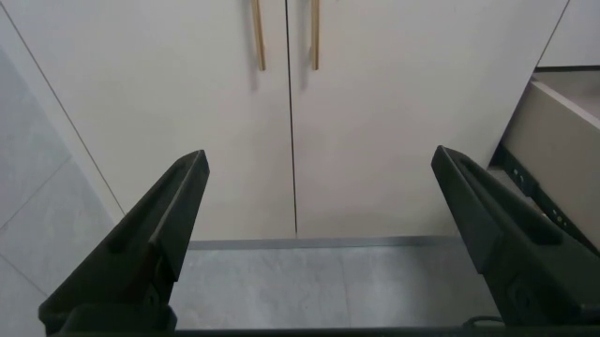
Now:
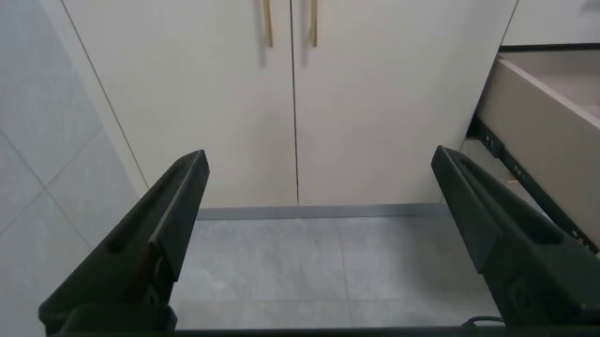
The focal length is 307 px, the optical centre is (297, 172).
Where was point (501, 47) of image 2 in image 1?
[537, 68]
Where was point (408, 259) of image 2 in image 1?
[419, 299]
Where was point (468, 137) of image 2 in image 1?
[491, 166]
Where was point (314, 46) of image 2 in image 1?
[315, 69]
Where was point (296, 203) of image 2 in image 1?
[295, 235]
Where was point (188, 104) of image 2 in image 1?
[169, 132]
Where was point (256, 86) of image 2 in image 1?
[247, 113]
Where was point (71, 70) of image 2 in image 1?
[27, 96]
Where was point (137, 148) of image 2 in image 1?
[112, 179]
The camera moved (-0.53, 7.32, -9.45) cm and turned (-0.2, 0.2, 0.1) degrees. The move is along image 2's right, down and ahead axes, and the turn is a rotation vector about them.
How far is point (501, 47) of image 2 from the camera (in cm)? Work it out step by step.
In image 1: (537, 68)
Lens distortion: small
Corrected for the turn = (537, 68) rotated by (0.2, -0.2, -0.1) degrees = (535, 67)
Shift in x = 535 − 501 = 34 px
Pixels from centre = 535 − 297 = 238 px
Depth = (focal length × move right − pixels from centre × move ahead) / shift = (307 × (-0.53) − 238 × (-9.45)) / 34 = (-162.71 − (-2249.1)) / 34 = 2086.39 / 34 = 61.4 cm
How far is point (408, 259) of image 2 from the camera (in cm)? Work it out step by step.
In image 1: (419, 299)
Lens distortion: small
Corrected for the turn = (419, 299) rotated by (0.2, -0.2, -0.1) degrees = (418, 297)
Shift in y = 297 − 259 = 38 px
Pixels from centre = 297 − 172 = 125 px
Depth = (focal length × move down − pixels from centre × move ahead) / shift = (307 × 7.32 − 125 × (-9.45)) / 38 = (2247.24 − (-1181.25)) / 38 = 3428.49 / 38 = 90.2 cm
